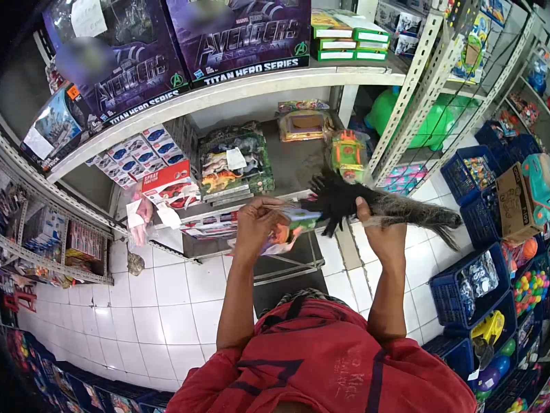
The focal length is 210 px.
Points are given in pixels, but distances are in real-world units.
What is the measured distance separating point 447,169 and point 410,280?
3.685 ft

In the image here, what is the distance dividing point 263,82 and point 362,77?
7.33 inches

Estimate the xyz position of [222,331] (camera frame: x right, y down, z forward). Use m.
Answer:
(-0.102, 0.227, 0.331)

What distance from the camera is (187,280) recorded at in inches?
55.51

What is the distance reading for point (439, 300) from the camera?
1065 millimetres

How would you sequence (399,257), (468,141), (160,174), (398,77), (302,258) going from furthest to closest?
(468,141) > (302,258) > (160,174) > (398,77) > (399,257)

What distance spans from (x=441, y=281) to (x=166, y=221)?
5.510ft

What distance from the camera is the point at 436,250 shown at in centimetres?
126.6

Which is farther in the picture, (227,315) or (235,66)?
(227,315)

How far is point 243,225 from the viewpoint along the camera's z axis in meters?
0.33

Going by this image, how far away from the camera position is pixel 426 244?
1336 mm

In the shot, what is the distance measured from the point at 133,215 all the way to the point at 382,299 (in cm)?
83.6

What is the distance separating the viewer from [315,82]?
316 mm

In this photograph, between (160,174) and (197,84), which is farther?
(160,174)

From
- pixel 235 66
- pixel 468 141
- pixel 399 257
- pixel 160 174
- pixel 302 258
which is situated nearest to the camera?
pixel 399 257

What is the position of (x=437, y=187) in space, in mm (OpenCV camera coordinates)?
(1483, -171, 1511)

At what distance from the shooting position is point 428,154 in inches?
32.36

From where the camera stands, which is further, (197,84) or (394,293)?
(197,84)

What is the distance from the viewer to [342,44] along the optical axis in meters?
0.30

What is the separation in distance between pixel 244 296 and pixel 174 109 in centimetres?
34.2

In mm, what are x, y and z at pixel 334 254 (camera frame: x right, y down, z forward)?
(379, 312, 1292)

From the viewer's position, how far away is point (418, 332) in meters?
1.04

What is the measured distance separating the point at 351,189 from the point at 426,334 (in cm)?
151.7
